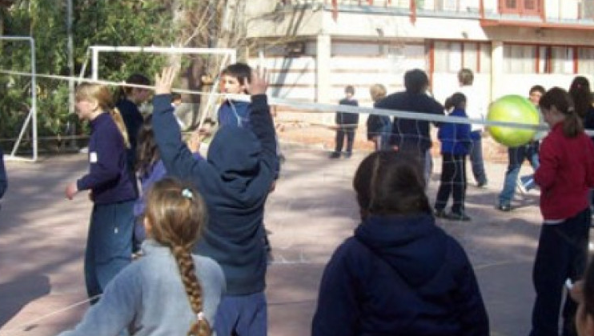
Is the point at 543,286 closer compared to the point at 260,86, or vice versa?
the point at 260,86

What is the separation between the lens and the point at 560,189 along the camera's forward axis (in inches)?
262

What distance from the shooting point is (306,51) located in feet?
100

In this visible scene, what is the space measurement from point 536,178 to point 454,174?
6362 mm

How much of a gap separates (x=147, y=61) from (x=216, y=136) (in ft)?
60.8

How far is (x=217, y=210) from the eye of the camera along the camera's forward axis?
4994 millimetres

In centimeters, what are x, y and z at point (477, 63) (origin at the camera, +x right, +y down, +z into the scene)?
(658, -381, 3563)

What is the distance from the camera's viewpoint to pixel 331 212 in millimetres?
13394

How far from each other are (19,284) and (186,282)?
5825 mm

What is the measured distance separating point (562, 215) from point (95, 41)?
706 inches

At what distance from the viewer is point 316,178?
56.3 feet

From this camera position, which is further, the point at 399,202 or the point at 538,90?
the point at 538,90

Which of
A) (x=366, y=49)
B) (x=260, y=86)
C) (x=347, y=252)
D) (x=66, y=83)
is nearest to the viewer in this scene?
(x=347, y=252)

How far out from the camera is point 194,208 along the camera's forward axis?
3706mm

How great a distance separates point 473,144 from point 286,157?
19.6 feet

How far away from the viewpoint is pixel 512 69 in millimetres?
37180

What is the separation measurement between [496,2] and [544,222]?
30.4 m

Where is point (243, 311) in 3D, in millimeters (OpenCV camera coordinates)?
(-269, 724, 4943)

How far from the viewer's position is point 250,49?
30.1 meters

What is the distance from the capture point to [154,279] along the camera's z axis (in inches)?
140

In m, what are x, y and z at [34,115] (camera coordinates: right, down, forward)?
(-5.26, -1.05, 19.48)

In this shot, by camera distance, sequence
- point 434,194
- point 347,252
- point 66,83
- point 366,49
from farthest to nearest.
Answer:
1. point 366,49
2. point 66,83
3. point 434,194
4. point 347,252

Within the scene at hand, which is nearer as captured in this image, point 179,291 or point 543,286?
point 179,291
